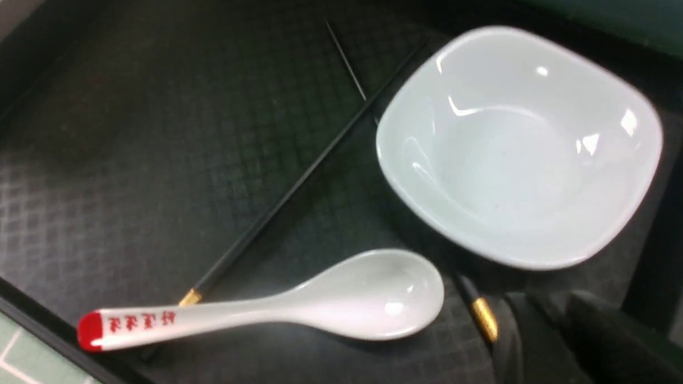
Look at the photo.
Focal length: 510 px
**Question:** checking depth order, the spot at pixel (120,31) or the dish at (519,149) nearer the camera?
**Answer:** dish at (519,149)

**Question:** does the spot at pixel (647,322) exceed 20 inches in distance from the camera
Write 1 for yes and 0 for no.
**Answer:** 0

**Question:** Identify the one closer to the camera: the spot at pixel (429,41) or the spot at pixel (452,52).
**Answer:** spot at pixel (452,52)

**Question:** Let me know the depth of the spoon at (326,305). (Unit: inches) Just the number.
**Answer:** 9.7

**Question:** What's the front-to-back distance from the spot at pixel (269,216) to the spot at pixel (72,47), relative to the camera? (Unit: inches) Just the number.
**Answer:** 2.8

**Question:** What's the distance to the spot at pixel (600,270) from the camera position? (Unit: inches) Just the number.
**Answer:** 9.8

